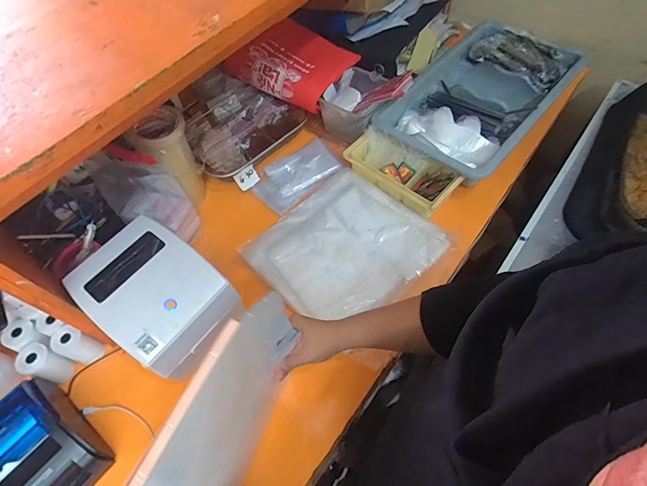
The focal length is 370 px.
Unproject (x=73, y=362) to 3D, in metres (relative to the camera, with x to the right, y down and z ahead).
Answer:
(-0.434, 0.207, 0.641)

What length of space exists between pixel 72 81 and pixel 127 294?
29.7 cm

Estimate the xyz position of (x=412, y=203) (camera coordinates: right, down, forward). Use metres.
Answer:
(0.180, -0.080, 0.752)

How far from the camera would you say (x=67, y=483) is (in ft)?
1.744

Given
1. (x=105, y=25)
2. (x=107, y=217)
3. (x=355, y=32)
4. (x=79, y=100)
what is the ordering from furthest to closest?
1. (x=355, y=32)
2. (x=107, y=217)
3. (x=105, y=25)
4. (x=79, y=100)

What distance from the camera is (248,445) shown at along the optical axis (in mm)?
484

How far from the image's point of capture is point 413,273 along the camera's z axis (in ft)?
2.232

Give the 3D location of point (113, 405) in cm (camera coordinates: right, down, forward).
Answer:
(-35.7, 27.5, 62.5)

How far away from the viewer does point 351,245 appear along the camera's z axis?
739 millimetres

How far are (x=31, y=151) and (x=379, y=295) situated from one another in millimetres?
531

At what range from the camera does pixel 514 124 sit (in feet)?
2.722

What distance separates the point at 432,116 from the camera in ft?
2.749

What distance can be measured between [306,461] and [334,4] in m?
0.933

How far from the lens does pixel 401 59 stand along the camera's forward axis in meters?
0.925

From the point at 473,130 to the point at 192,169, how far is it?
59.7 cm

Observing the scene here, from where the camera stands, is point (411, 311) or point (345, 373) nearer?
point (411, 311)

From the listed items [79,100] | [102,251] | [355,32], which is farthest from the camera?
[355,32]

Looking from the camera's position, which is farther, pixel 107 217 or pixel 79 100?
pixel 107 217

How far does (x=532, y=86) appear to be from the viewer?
2.910 ft

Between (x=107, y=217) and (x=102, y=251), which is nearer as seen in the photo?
(x=102, y=251)

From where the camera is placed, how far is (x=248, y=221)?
2.770 feet

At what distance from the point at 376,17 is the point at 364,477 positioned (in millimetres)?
965

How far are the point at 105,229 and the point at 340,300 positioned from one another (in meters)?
0.468
